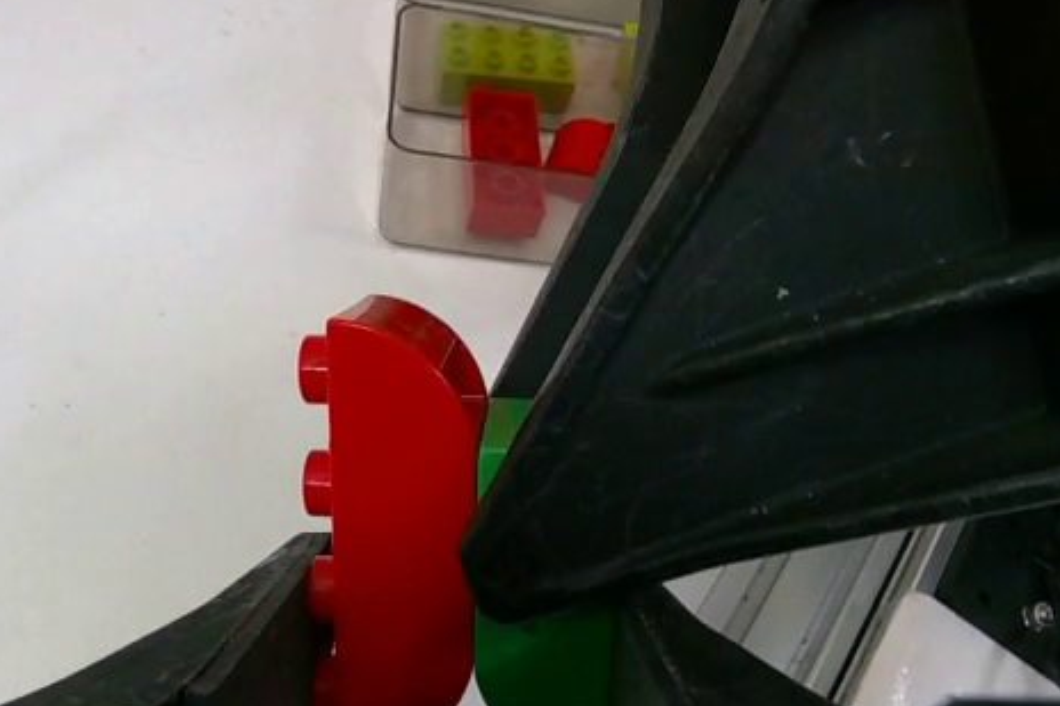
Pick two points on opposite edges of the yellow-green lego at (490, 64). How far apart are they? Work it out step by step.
Actual size ≈ 6.1 cm
Opposite edges: (441, 60), (573, 72)
Size in the image = √((573 − 441)² + (72 − 60)²) = 133 px
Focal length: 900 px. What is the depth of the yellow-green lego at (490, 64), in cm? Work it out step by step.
Depth = focal length × actual size / size in the image = 900 × 6.1 / 133 = 41.3 cm
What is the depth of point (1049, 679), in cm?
35.5
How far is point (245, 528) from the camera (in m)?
0.328
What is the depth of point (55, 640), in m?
0.300
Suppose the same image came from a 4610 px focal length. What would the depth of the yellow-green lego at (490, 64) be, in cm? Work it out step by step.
Depth = focal length × actual size / size in the image = 4610 × 6.1 / 133 = 211.4 cm
